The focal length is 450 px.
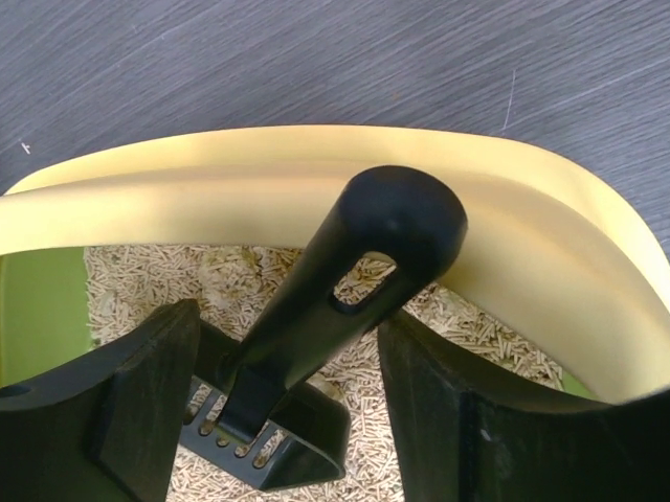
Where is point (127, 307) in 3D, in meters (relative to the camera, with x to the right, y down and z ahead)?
(-0.112, 0.031, 0.235)

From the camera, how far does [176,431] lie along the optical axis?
121mm

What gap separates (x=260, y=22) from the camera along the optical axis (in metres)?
0.24

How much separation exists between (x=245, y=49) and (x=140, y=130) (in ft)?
0.26

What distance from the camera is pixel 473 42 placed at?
222 millimetres

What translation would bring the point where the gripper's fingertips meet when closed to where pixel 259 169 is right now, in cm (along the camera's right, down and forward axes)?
(-0.2, -4.0, -3.9)

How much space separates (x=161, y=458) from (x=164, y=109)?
211mm

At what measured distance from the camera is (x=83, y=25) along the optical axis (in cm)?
26.5

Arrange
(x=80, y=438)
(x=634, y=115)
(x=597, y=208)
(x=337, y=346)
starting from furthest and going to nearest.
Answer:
(x=634, y=115) > (x=597, y=208) > (x=337, y=346) > (x=80, y=438)

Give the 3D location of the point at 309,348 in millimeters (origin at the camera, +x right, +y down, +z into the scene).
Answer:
(-6, 23, 106)

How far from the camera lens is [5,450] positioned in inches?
1.93

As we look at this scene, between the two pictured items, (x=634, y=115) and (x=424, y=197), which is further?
(x=634, y=115)

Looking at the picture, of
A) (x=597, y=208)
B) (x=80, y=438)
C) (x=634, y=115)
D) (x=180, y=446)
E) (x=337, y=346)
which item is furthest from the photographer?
(x=180, y=446)

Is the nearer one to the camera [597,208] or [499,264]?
[499,264]

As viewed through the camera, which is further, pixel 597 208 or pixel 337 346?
pixel 597 208

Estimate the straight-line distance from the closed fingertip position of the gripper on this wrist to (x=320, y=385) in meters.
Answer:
0.09

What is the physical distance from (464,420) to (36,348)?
229 mm

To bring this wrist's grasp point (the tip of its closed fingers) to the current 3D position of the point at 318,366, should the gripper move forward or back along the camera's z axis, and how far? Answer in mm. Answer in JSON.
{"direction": "back", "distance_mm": 33}

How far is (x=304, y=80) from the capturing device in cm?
24.1

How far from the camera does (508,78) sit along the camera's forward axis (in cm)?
22.1

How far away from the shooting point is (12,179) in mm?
287

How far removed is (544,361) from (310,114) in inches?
6.45

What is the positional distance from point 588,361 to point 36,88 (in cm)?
33.2

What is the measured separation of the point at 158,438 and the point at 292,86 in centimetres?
19.3

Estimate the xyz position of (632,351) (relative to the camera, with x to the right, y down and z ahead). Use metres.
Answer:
(0.048, 0.016, 0.077)

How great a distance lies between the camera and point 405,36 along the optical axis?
0.23 meters

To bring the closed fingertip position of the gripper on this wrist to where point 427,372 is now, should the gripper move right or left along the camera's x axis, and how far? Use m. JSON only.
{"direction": "right", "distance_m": 0.036}
